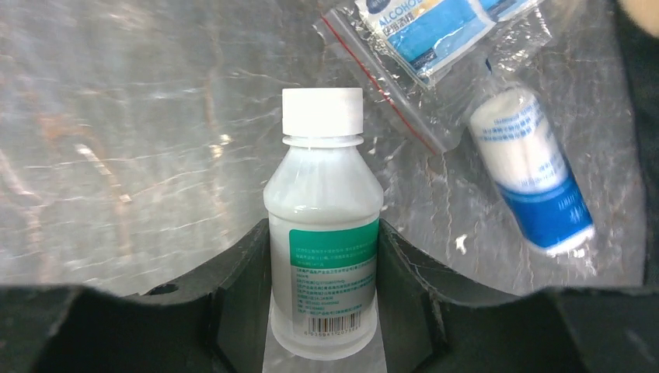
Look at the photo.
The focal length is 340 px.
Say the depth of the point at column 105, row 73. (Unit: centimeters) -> 15.2 centimeters
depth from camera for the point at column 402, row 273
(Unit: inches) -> 3.5 inches
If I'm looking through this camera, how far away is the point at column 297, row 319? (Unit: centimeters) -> 12.2 centimeters
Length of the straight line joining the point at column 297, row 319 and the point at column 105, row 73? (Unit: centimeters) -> 13.8 centimeters
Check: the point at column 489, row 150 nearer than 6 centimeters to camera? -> No
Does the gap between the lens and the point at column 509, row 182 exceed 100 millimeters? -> Yes
